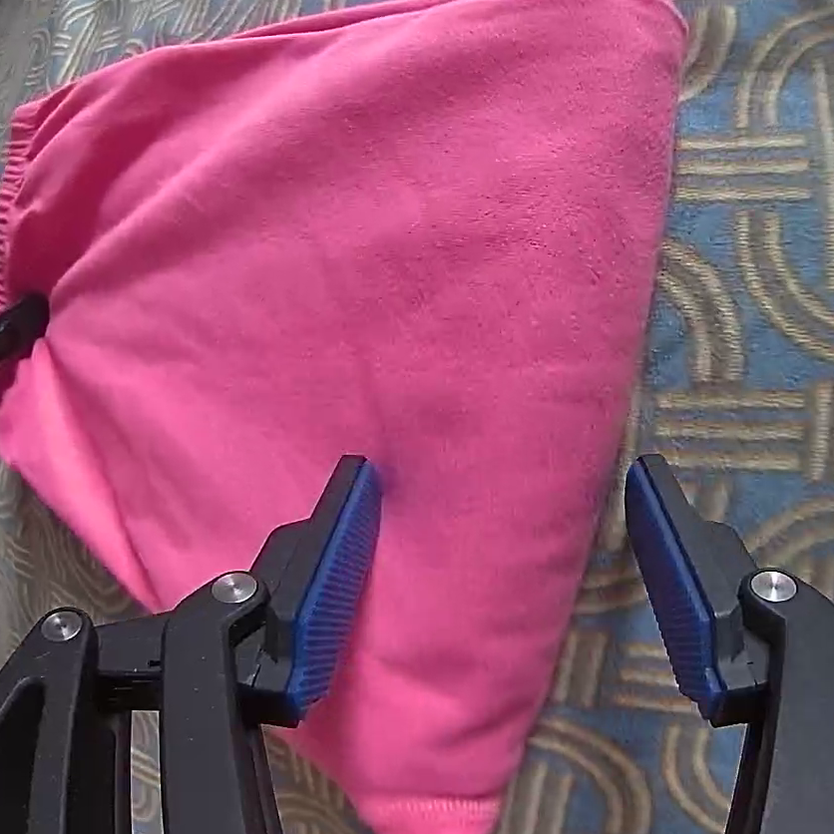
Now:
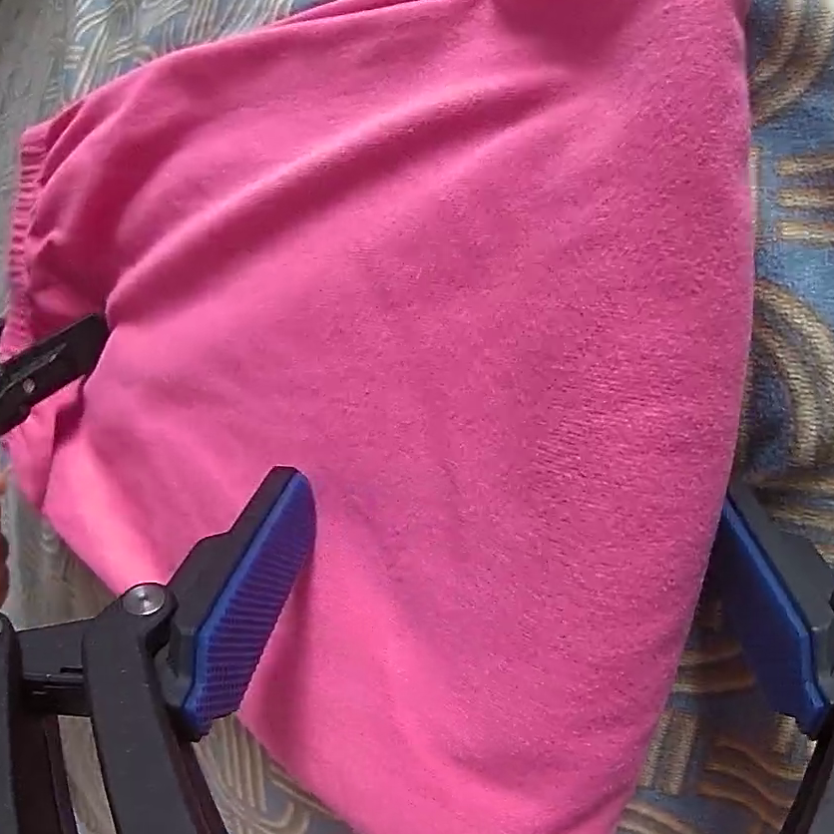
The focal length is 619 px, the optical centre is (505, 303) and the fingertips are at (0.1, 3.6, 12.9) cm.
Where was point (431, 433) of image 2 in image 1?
[363, 382]
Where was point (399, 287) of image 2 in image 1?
[344, 261]
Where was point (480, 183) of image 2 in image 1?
[423, 179]
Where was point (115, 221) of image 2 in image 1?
[100, 195]
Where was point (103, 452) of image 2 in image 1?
[72, 404]
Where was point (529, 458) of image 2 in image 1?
[451, 400]
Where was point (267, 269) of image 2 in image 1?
[232, 242]
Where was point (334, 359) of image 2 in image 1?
[284, 321]
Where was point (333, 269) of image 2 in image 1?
[288, 244]
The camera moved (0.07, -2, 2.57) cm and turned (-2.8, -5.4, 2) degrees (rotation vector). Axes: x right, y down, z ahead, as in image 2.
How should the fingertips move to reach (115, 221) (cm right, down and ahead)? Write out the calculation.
Same point in image 1: (100, 195)
Lens distortion: too large to triangulate
Depth ≈ 17.7 cm
Right of the camera ≈ -13.1 cm
Down from the camera ≈ -2.7 cm
From the fingertips = (right, down, depth) - fingertips = (-13.1, -2.7, 17.7) - (0.1, 3.6, 12.9) = (-13.2, -6.3, 4.8) cm
Between the fingers? no
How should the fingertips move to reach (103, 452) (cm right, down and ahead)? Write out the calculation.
Same point in image 1: (72, 404)
Lens distortion: too large to triangulate
Depth ≈ 16.6 cm
Right of the camera ≈ -13.1 cm
Down from the camera ≈ 4.9 cm
From the fingertips = (right, down, depth) - fingertips = (-13.1, 4.9, 16.6) - (0.1, 3.6, 12.9) = (-13.2, 1.3, 3.7) cm
Between the fingers? no
